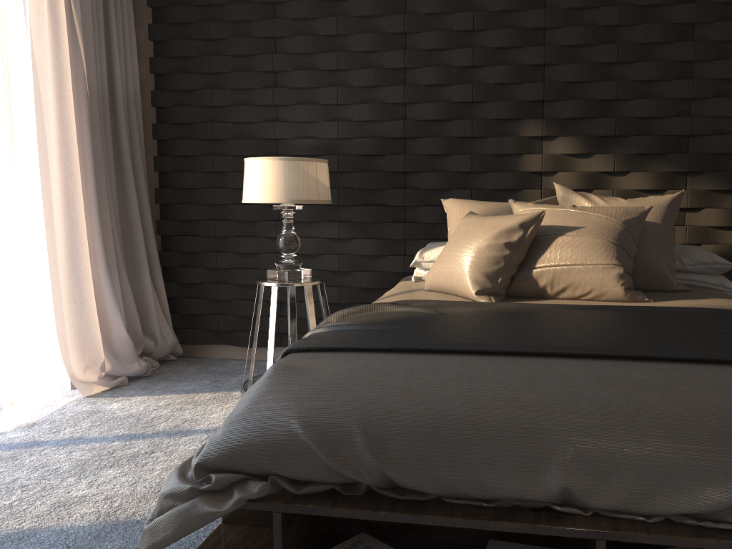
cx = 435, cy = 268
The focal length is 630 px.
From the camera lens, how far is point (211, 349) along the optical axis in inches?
161

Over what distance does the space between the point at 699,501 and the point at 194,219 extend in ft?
11.0

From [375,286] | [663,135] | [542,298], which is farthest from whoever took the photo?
[375,286]

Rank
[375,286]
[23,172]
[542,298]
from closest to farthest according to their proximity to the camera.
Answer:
[542,298] < [23,172] < [375,286]

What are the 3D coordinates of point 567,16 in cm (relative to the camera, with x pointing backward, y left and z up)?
(-349, -74, 140)

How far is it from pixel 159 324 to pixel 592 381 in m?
3.04

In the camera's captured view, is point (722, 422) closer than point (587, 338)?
Yes

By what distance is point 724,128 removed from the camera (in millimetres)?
3443

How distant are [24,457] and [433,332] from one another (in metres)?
1.81

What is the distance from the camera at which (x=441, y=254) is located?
2.77 meters

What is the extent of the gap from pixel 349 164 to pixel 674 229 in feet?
6.13

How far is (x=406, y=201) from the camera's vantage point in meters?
3.71

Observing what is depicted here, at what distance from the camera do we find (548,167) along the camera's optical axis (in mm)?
3573

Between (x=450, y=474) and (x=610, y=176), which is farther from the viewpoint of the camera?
(x=610, y=176)

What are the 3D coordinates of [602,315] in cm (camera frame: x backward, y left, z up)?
(-217, -58, -16)

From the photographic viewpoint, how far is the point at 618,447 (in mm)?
1498

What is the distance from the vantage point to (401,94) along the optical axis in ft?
12.0

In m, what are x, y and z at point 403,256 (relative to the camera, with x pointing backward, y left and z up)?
(-3.76, 0.19, 0.07)

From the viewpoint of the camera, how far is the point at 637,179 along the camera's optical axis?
3.51 metres

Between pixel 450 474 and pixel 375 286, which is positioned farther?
pixel 375 286

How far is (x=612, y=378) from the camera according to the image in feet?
5.34

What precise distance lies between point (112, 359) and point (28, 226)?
2.85 ft

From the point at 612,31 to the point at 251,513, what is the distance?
9.86 feet
